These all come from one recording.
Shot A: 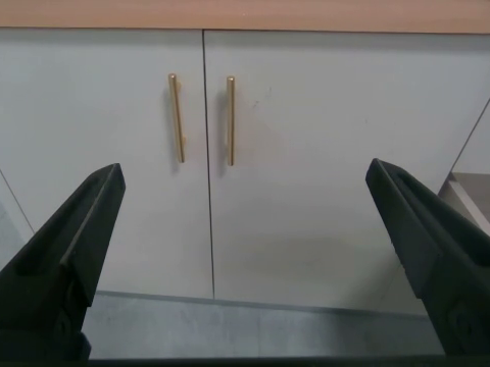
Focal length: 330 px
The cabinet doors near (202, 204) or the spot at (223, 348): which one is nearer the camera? The cabinet doors near (202, 204).
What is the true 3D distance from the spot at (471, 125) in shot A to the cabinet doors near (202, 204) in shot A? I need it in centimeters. 44.6 centimeters.
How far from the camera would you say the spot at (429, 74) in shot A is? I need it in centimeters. 45.1 centimeters.
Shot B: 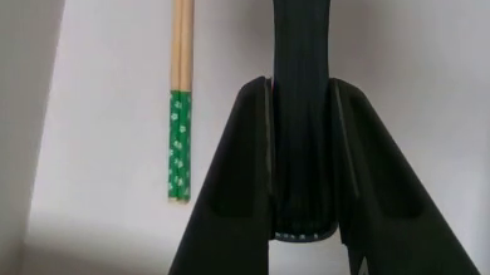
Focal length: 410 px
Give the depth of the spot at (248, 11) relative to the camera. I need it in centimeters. 26.7 centimeters.
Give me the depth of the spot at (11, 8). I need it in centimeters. 25.2 centimeters.
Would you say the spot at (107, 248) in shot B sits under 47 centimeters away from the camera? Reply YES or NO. YES.
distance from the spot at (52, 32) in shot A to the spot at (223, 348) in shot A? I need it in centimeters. 78.0 centimeters.
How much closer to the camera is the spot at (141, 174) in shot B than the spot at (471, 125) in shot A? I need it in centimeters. 21.5 centimeters.
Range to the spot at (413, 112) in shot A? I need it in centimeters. 48.7 centimeters.
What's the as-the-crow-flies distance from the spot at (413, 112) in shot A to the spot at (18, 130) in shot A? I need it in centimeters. 62.7 centimeters.
